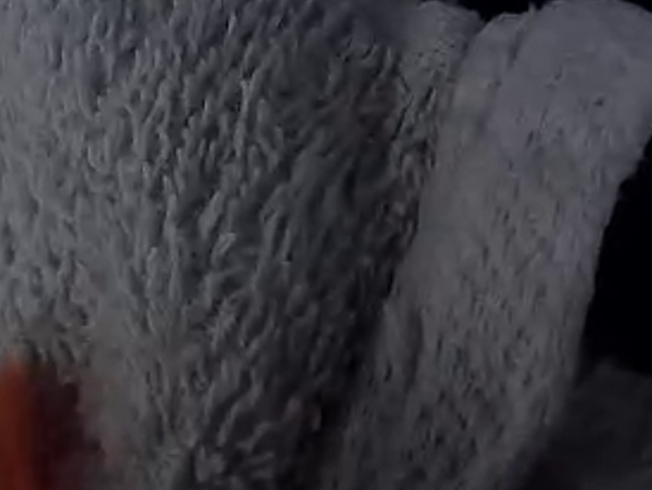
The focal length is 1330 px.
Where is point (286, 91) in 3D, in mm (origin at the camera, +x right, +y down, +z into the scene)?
(-4, -14, 117)

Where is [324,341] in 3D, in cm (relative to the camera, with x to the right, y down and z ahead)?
(0.0, 0.8, 11.3)

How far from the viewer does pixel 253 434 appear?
113mm

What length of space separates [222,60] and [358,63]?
0.041ft

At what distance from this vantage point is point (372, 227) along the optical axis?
0.114 meters

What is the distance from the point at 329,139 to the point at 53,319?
3.2cm

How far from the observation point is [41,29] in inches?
5.00

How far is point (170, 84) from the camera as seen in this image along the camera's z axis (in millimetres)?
120

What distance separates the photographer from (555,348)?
10.1 centimetres

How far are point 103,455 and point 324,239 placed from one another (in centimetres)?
2.9

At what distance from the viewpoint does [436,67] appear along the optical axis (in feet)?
0.380

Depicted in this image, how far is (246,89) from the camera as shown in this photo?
11.8cm

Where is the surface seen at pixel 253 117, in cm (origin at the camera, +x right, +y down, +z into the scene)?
(-0.6, -1.1, 11.7)

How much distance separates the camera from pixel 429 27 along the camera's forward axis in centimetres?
11.8

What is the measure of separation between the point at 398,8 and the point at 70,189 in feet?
0.116

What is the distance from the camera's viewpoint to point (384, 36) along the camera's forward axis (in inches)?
4.69

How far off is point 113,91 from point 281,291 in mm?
26
